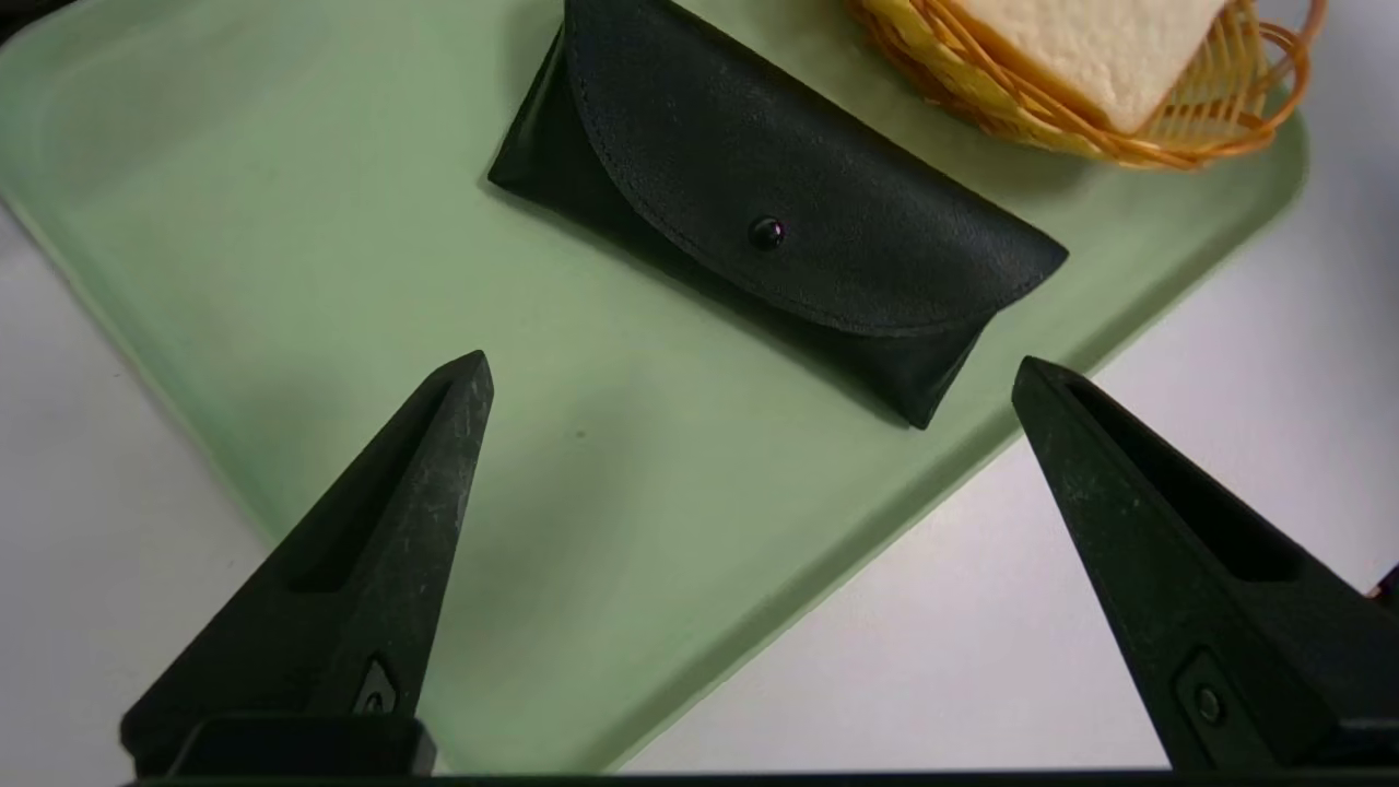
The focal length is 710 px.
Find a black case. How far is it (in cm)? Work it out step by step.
Pixel: (678, 145)
Endpoints: (541, 68), (985, 324)
Apparent size = √((985 - 541)² + (324 - 68)²) = 513 px
Physical size ≈ 15.5 cm
Distance = focal length × physical size / apparent size = 710 × 15.5 / 513 = 21.5 cm
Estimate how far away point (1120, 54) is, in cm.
21.7
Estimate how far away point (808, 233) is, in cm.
20.7
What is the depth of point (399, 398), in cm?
21.8
